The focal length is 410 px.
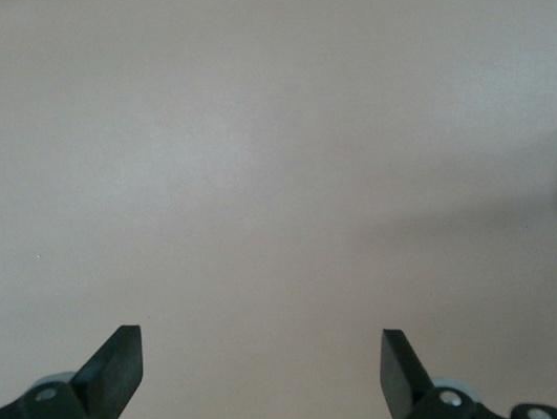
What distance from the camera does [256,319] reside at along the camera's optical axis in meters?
0.643

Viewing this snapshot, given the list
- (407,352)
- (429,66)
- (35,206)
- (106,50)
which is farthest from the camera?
(35,206)

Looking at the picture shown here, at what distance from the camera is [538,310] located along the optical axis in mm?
595

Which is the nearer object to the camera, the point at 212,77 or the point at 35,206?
the point at 212,77

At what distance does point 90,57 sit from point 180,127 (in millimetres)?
178

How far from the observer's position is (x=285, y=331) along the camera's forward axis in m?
0.640

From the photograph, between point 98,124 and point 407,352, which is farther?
point 98,124

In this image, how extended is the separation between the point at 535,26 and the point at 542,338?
1.485 ft

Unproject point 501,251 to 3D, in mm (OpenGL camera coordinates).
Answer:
(330, -62, -591)

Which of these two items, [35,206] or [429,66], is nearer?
[429,66]

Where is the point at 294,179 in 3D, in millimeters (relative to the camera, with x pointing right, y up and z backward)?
(24, 46, -610)

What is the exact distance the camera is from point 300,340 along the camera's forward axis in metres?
0.639

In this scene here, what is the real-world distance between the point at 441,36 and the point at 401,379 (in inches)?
22.28

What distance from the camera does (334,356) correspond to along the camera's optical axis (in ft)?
2.087

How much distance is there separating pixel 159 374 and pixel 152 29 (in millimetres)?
543

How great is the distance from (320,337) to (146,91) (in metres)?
0.463

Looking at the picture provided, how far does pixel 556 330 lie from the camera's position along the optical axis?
595mm

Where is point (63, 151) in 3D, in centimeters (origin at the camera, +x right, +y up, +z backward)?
(-34.0, 9.1, -64.4)

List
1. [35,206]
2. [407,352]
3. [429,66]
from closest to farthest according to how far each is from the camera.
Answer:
[407,352]
[429,66]
[35,206]

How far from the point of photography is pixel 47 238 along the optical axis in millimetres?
664

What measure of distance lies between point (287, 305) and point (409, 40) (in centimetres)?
43.1

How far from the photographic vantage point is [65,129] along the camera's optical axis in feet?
2.098

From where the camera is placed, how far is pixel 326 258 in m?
0.619
